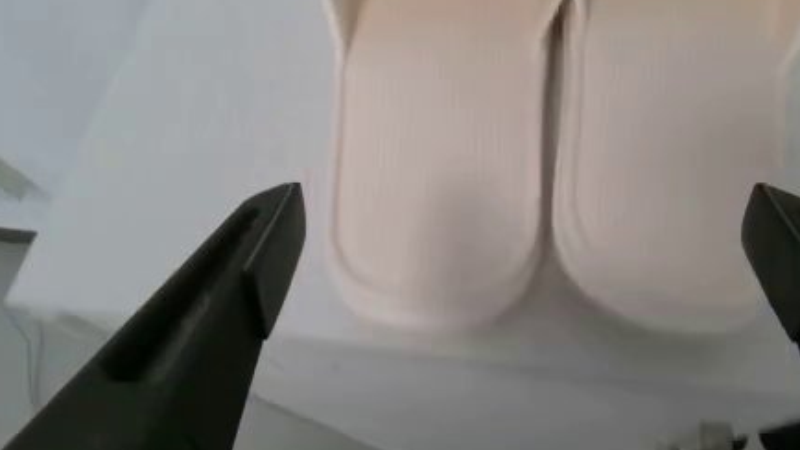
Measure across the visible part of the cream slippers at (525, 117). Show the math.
Real size: about 17.5 cm
Edges: (338, 117), (780, 117)
Size in the image = 780 - 338 = 442 px
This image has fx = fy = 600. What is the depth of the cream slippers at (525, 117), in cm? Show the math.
Distance from the camera = focal length * real size / size in the image = 600 * 17.5 / 442 = 23.8 cm
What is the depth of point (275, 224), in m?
0.11
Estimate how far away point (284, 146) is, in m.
0.25
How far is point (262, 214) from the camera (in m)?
0.11
